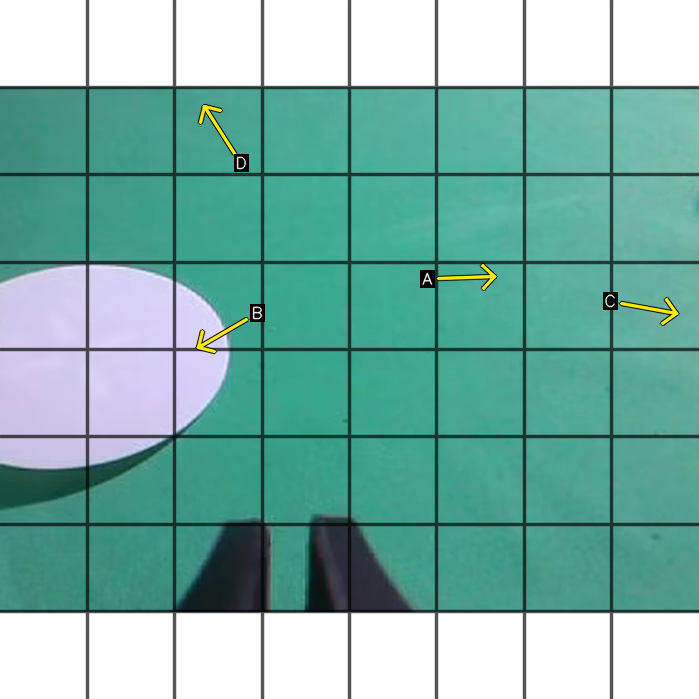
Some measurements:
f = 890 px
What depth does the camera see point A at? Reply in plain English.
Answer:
Relative to the camera, point A sits at a depth of 371 mm.
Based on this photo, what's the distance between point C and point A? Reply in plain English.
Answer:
Point A lies at a distance from point C of about 69 mm.
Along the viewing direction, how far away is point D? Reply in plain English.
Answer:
From where the picture was taken, point D is about 518 mm away.
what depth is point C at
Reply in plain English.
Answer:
The scene depth at point C is 345 mm.
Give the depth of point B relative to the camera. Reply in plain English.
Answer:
From the lens, point B is about 343 mm away.
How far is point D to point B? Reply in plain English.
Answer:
In the real scene, point D and point B are separated by 227 mm, point to point.
